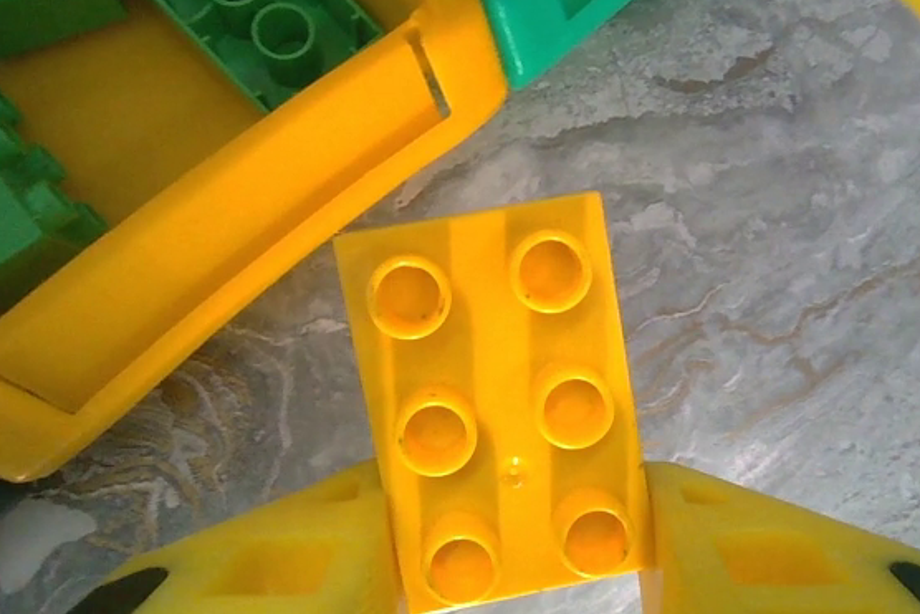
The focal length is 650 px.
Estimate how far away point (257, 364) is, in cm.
15.4
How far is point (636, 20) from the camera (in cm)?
18.4
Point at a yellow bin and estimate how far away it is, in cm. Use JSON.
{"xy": [215, 194], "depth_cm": 11.3}
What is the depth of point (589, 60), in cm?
18.0
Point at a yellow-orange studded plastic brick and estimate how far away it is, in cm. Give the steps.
Location: (483, 313)
Edges: (466, 216), (540, 589)
Span in pixels = sqrt((540 - 466)**2 + (589 - 216)**2) = 380 px
Real span ~ 4.6 cm
Distance = focal length * real span / span in pixels = 650 * 4.6 / 380 = 7.9 cm
